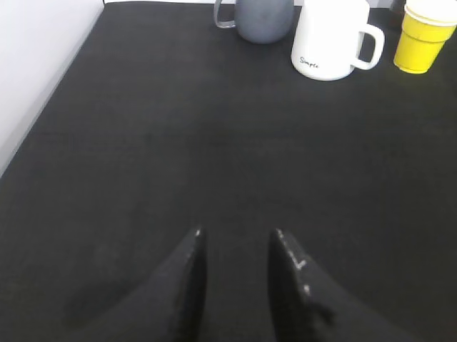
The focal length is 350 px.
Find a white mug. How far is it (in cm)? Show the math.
Pixel: (332, 28)
Opposite edges: (294, 40), (383, 40)
Apparent span = 383 - 294 = 89 px
Real span: about 10.5 cm
Depth = focal length * real span / apparent span = 350 * 10.5 / 89 = 41.3 cm
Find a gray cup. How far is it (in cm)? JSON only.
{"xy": [262, 21], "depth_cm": 47.8}
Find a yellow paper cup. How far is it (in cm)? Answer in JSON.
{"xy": [429, 25], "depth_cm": 40.6}
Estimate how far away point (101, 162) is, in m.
0.368
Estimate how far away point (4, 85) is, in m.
0.421
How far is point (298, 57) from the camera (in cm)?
45.9
